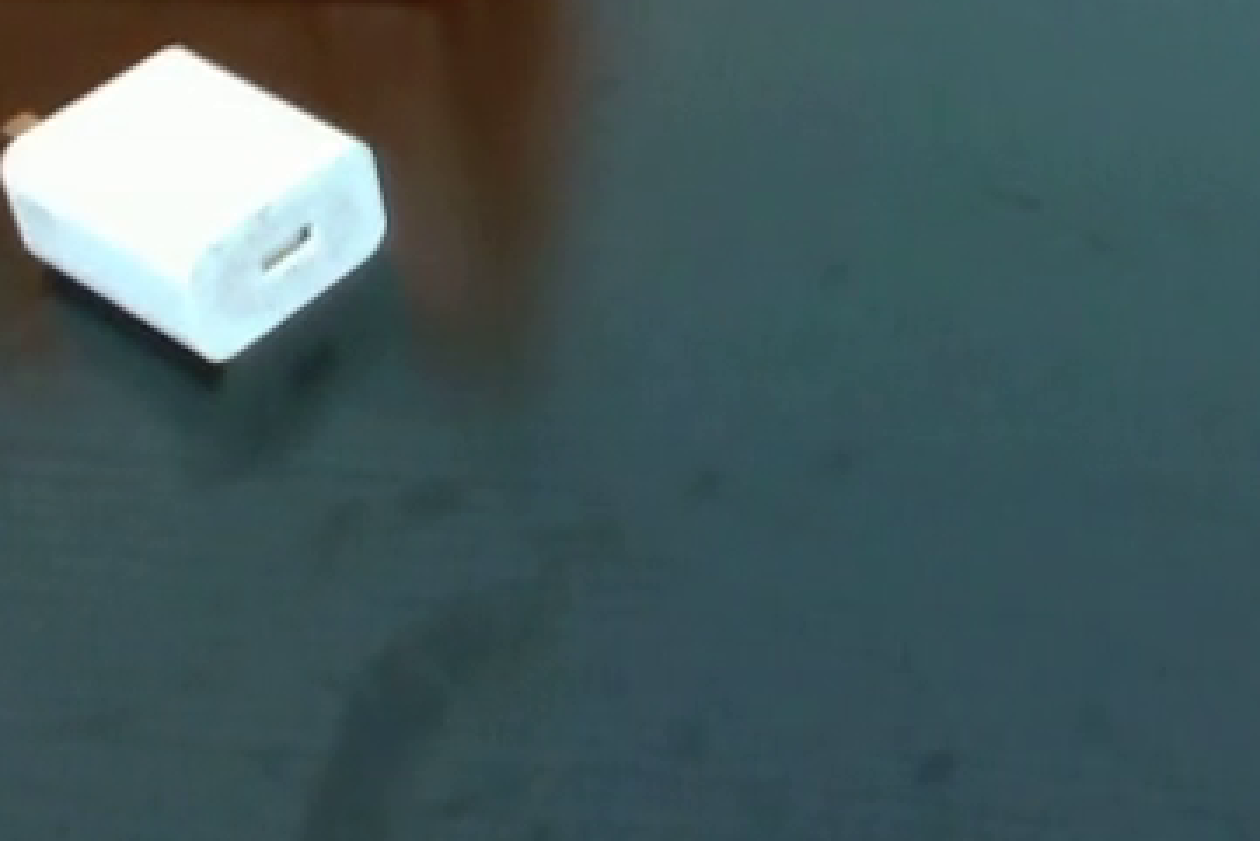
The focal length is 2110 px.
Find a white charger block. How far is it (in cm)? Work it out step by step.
Location: (186, 193)
Endpoints: (52, 112), (334, 280)
Span in pixels = √((334 − 52)² + (280 − 112)²) = 328 px
Actual span ≈ 6.3 cm
Depth = focal length × actual span ÷ span in pixels = 2110 × 6.3 ÷ 328 = 40.5 cm
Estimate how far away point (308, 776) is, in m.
0.341
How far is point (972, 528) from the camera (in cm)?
38.6
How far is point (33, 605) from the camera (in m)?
0.365
